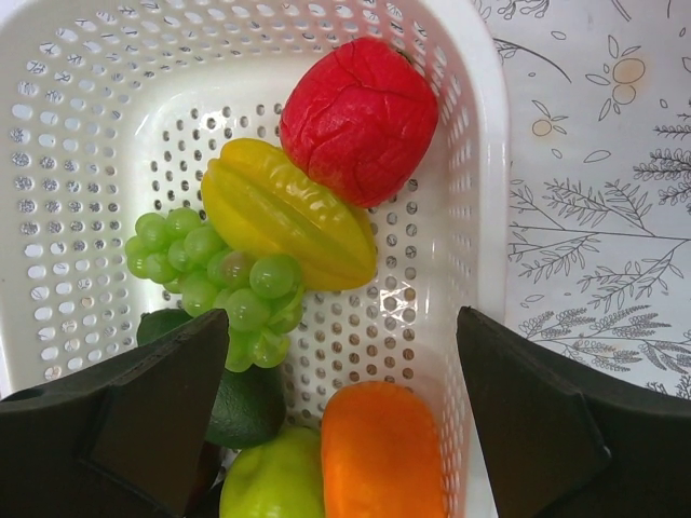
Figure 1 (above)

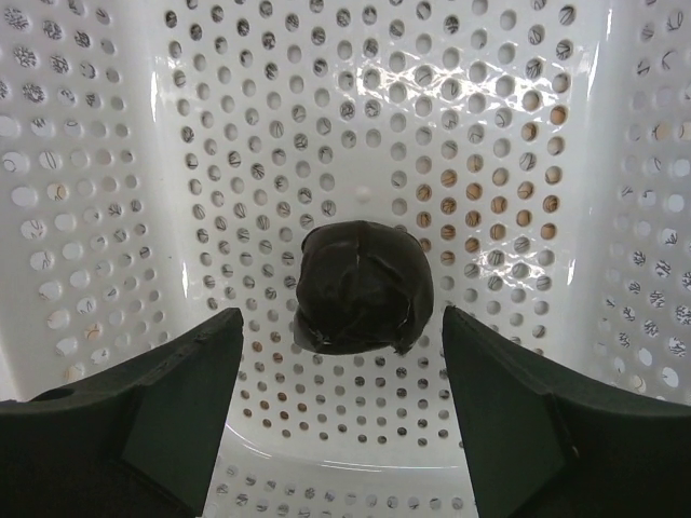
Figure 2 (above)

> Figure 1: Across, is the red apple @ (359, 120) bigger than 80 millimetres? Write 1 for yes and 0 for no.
0
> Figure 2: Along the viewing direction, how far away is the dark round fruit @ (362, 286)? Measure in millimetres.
Around 149 millimetres
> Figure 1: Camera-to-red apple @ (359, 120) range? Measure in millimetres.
Around 161 millimetres
